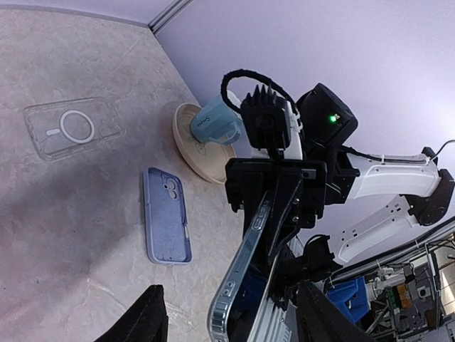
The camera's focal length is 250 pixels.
Along the direction of approach, how far does the phone case at (x=166, y=224) lie ahead of the tips? Use millimeters.
228 mm

From the wrist camera view, how far is the blue cup at (x=217, y=125) from the fingertips? Use millimeters.
429 mm

In this wrist-cam shot, is the phone case at (x=166, y=224) on the left or the right side of the fingers?
left

